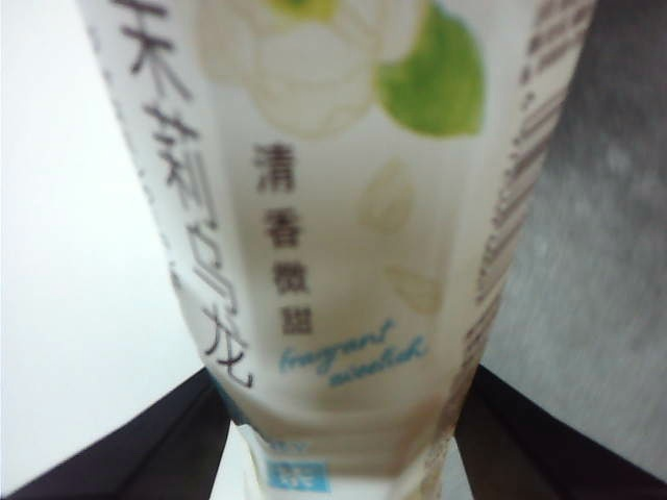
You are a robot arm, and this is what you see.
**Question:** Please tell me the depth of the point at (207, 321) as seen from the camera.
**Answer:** Approximately 0.070m.

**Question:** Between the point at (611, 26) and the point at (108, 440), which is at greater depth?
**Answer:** The point at (611, 26).

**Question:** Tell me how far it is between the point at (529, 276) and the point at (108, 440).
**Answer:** Approximately 0.223m.

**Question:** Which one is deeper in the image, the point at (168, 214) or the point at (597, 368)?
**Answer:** The point at (597, 368).

